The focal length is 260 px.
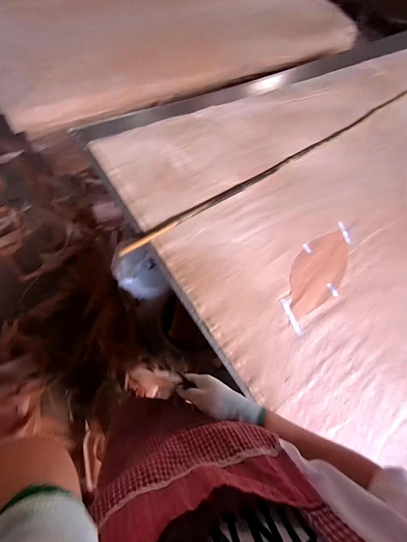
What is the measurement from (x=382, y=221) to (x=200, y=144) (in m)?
0.668

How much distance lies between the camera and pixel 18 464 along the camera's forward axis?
113.4cm

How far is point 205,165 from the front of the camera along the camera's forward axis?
90.3cm

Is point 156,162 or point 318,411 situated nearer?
point 318,411

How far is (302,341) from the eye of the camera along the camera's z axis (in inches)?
26.24

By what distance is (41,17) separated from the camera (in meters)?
1.616

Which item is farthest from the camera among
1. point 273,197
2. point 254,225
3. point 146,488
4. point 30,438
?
point 30,438

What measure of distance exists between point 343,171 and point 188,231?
657mm

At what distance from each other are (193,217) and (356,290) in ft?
1.636

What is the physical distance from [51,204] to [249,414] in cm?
172.3

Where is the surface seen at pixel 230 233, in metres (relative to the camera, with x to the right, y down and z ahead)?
(0.078, -0.110, 0.752)

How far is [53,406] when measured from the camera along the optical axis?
47.86 inches

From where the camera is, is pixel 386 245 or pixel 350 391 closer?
pixel 350 391

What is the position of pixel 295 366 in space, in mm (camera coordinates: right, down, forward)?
(220, 228, 641)

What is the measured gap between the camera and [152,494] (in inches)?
10.21

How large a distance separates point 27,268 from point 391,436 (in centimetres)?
171.7

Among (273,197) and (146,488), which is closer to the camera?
(146,488)

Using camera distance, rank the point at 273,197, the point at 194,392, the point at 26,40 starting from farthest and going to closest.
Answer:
1. the point at 26,40
2. the point at 273,197
3. the point at 194,392

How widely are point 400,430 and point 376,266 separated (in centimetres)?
41.6

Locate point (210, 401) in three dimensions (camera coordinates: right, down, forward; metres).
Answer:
(0.011, 0.222, 0.449)

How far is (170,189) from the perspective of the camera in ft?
2.648

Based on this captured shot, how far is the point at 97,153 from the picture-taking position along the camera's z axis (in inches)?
31.68

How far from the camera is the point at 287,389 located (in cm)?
61.4
